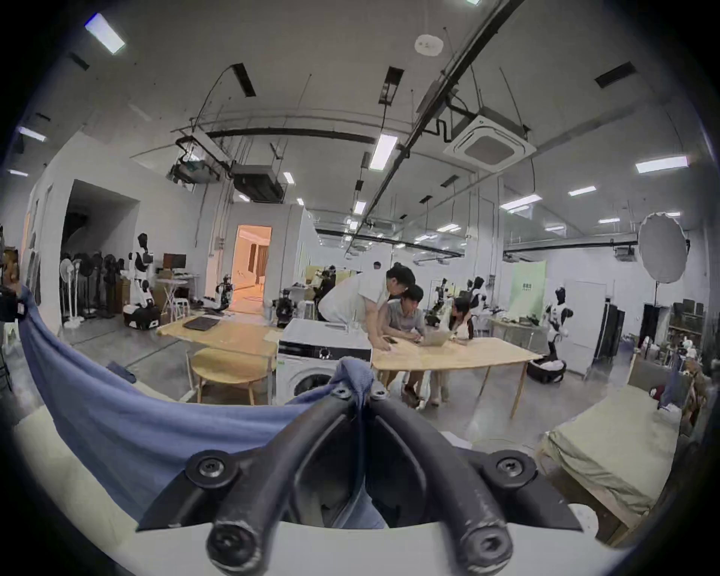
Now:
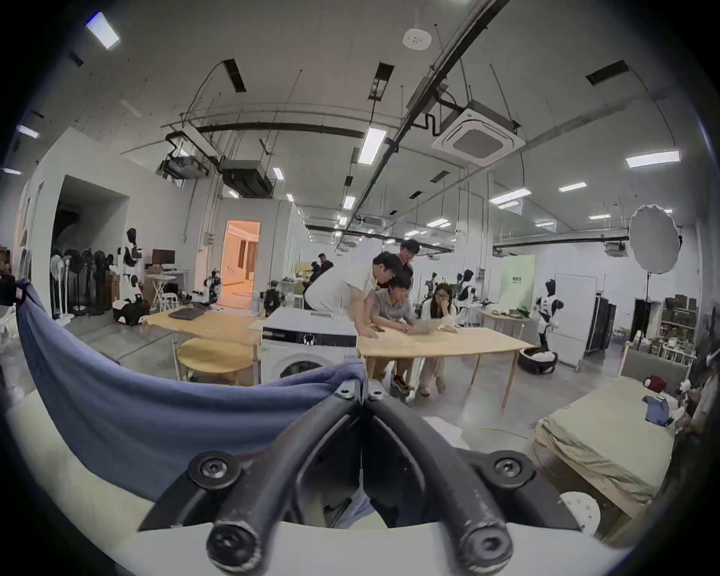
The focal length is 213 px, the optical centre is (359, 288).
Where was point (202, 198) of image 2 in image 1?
[213, 203]
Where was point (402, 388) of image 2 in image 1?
[413, 398]
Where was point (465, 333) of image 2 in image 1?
[475, 344]
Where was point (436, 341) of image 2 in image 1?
[447, 353]
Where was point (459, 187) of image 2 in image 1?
[470, 192]
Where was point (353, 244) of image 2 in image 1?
[363, 248]
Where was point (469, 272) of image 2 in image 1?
[480, 280]
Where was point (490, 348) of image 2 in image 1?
[500, 360]
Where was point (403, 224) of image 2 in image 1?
[413, 229]
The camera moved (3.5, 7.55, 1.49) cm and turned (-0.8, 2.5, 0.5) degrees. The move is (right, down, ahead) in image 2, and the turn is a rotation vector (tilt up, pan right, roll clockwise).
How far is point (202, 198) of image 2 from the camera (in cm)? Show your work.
Same point in image 1: (213, 203)
Lens distortion: too large to triangulate
Depth ≈ 449.9 cm
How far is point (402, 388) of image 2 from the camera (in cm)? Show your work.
Same point in image 1: (413, 398)
Lens distortion: too large to triangulate
Depth ≈ 211.5 cm
